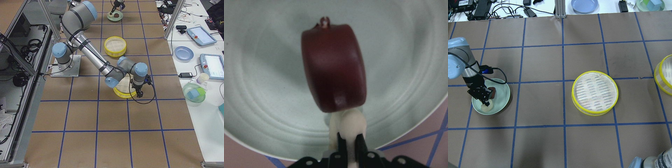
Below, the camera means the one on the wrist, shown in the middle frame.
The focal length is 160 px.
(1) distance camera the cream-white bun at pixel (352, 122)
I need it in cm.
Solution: 14.7
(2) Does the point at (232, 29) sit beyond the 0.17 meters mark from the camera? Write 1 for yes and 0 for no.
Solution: 0
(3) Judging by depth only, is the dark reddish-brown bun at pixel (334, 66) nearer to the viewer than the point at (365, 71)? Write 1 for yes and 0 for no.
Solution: 1
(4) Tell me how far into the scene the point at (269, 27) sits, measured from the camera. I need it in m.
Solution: 0.106
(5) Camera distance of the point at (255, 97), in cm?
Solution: 13.5
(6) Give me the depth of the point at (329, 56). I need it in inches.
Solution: 3.5
